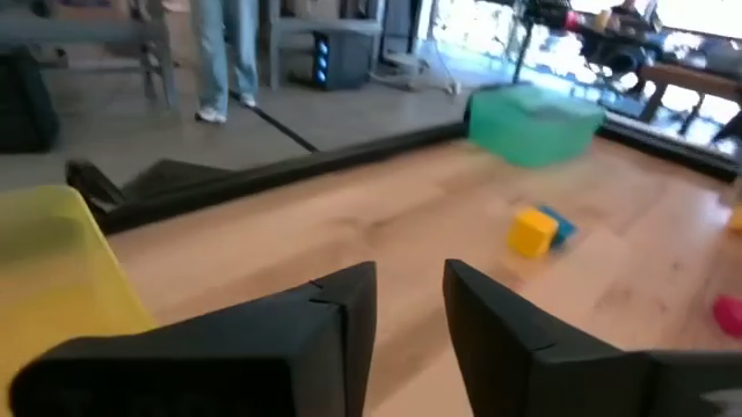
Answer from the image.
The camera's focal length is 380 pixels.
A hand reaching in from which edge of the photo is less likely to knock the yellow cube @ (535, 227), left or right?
left
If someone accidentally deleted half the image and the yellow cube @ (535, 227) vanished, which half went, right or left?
right
